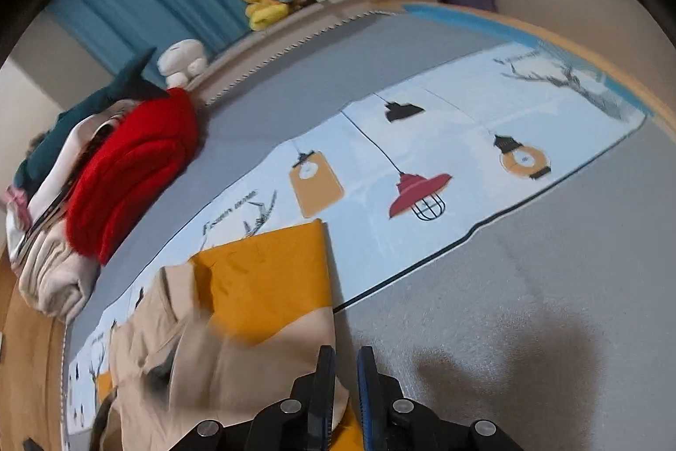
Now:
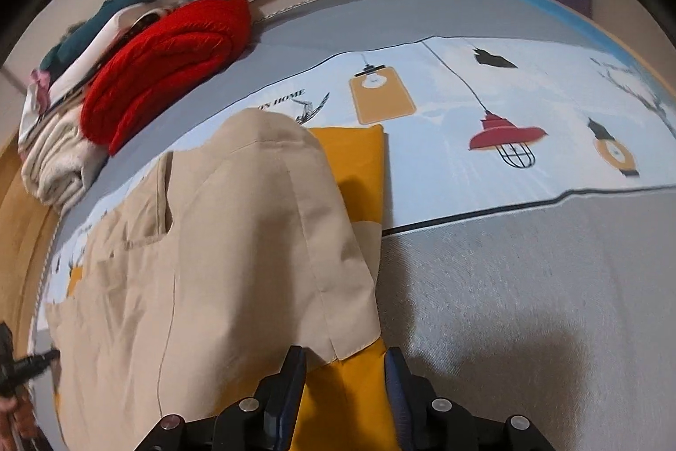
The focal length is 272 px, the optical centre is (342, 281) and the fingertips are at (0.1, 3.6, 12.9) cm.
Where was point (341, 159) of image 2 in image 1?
[293, 260]
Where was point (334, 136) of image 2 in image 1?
[284, 239]
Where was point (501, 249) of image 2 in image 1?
[425, 295]
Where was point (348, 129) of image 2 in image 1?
[294, 228]
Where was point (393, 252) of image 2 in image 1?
[345, 324]
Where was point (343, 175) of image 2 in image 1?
[298, 273]
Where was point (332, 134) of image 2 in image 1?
[282, 237]
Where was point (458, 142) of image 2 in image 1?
[381, 214]
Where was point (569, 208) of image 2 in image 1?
[478, 240]
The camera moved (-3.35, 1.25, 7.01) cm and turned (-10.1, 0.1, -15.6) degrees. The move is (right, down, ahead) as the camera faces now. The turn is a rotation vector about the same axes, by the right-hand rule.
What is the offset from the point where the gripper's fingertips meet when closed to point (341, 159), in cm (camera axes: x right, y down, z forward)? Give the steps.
Match in image 1: (293, 260)
Lens distortion: too large to triangulate
Depth by eye ≈ 19.7 cm
Right of the camera ≈ -0.1 cm
Down from the camera ≈ -9.5 cm
Offset = (right, down, depth) − fingertips = (-0.1, -9.5, 19.7) − (0.1, 3.6, 12.9) = (-0.2, -13.1, 6.8) cm
If I closed now, would that point be between the fingertips? no
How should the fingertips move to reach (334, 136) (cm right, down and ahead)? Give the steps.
Match in image 1: (284, 239)
Lens distortion: too large to triangulate
Depth by eye ≈ 21.7 cm
Right of the camera ≈ -0.7 cm
Down from the camera ≈ -12.8 cm
Offset = (right, down, depth) − fingertips = (-0.7, -12.8, 21.7) − (0.1, 3.6, 12.9) = (-0.8, -16.4, 8.8) cm
If I closed now, would that point be between the fingertips? no
